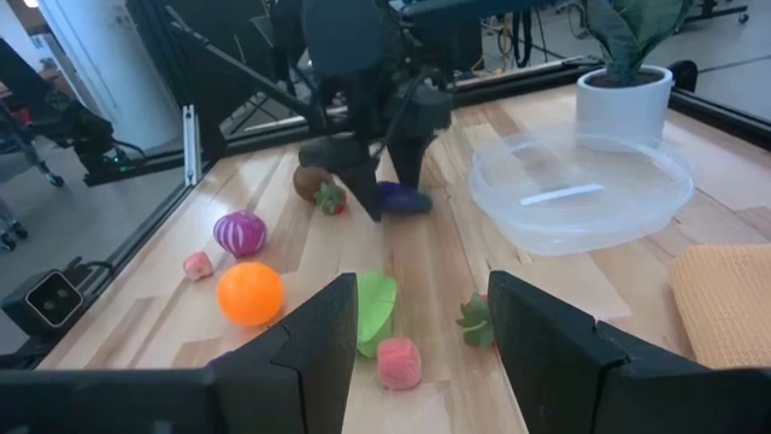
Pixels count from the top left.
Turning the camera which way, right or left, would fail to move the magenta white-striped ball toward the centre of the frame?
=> Right
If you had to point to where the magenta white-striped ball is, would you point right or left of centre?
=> Left
